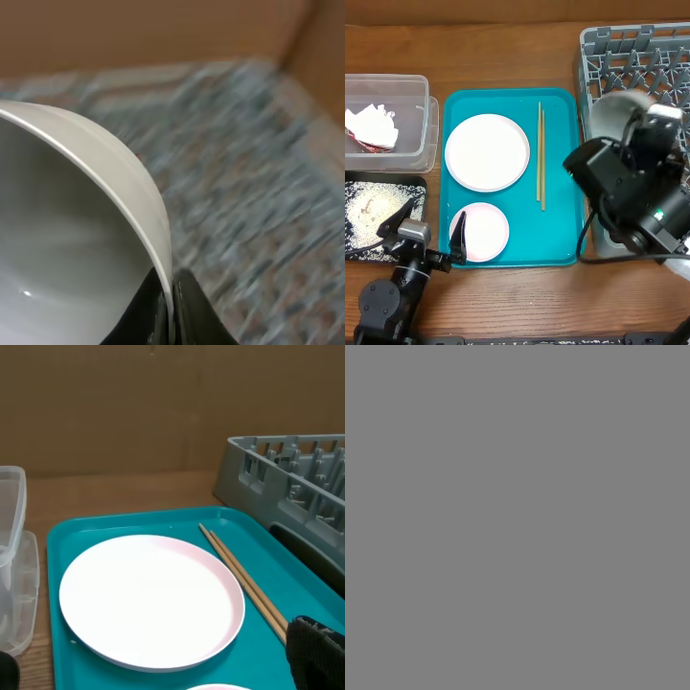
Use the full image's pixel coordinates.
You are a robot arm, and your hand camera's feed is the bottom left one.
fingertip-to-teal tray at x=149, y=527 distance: 36.4 cm
